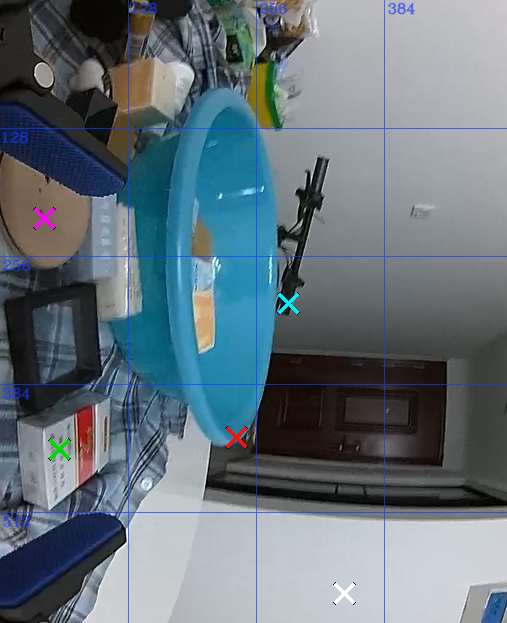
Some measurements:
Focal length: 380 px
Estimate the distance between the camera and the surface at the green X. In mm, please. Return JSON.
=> {"result_mm": 195}
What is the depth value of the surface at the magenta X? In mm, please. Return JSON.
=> {"result_mm": 168}
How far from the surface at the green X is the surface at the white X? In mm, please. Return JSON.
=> {"result_mm": 1606}
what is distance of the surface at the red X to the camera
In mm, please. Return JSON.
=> {"result_mm": 342}
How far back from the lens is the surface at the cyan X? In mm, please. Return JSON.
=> {"result_mm": 1159}
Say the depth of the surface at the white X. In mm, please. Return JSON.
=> {"result_mm": 1245}
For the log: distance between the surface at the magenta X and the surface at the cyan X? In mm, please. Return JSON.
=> {"result_mm": 1013}
